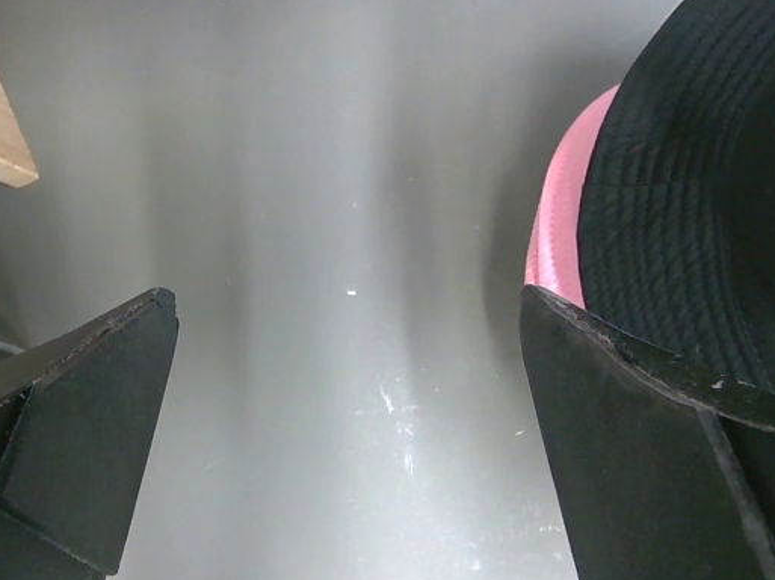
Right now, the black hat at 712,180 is 14.0 centimetres from the gripper tips.
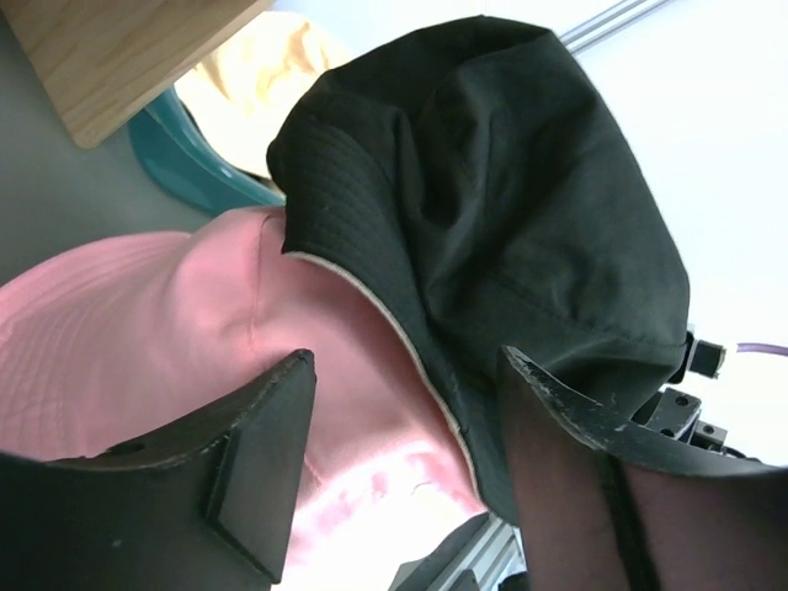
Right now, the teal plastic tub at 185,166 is 33.1 centimetres from the gripper tips.
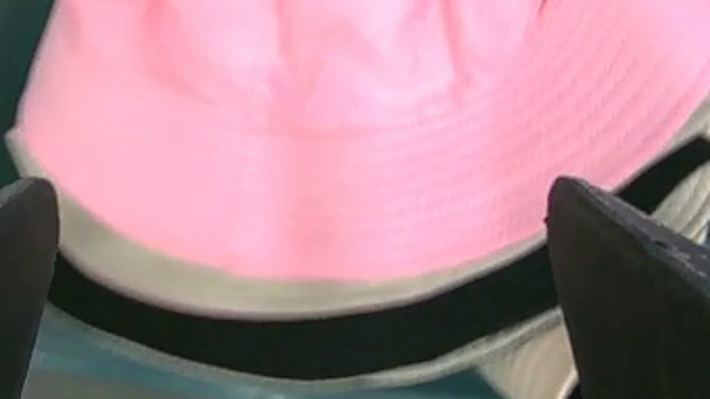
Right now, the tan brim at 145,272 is 22.5 centimetres from the gripper tips.
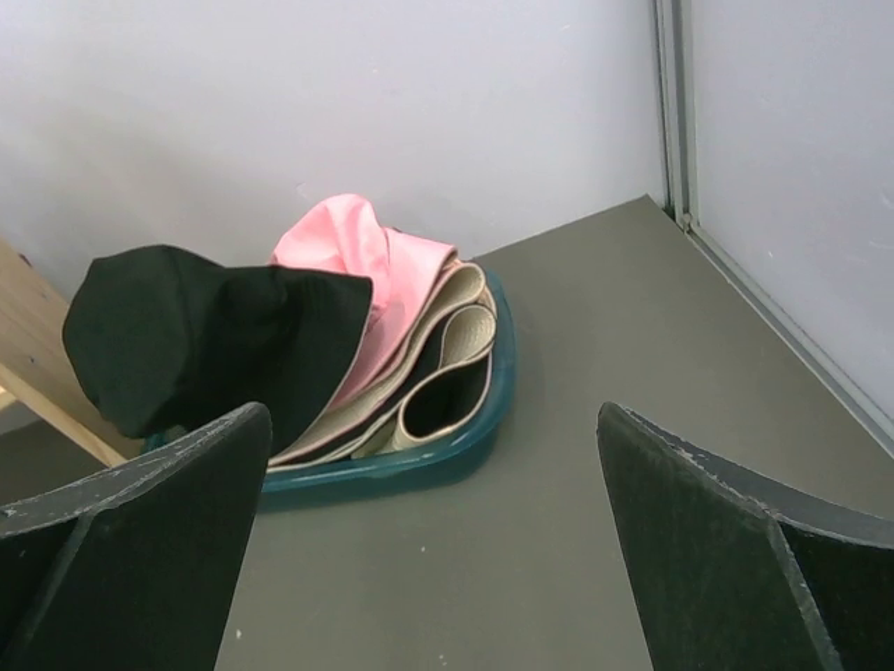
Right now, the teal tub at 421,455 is 27.3 centimetres from the gripper tips.
